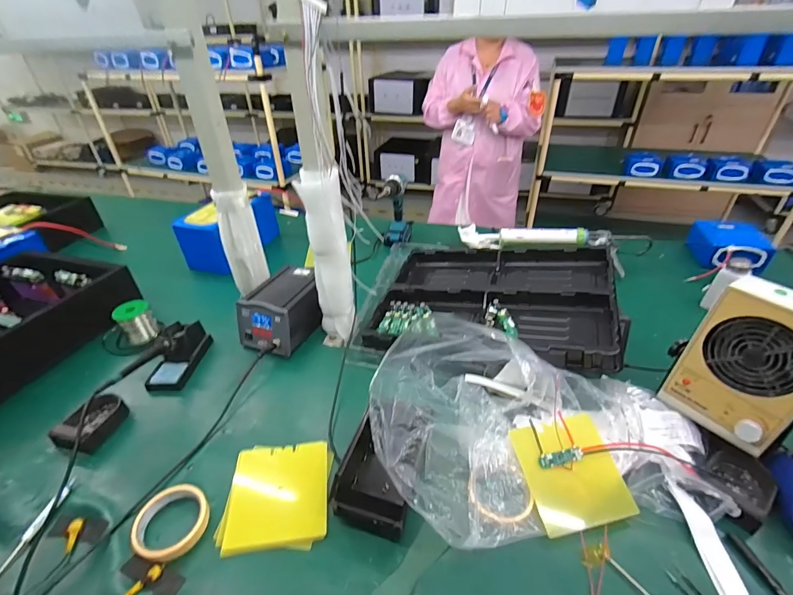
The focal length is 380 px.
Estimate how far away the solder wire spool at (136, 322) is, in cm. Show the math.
Opposite edges: (125, 302), (146, 344)
Real span: about 11.0 cm
Span in pixels = sqrt((146 - 125)^2 + (344 - 302)^2) = 47 px
Distance from the camera = focal length * real span / span in pixels = 380 * 11.0 / 47 = 88.9 cm
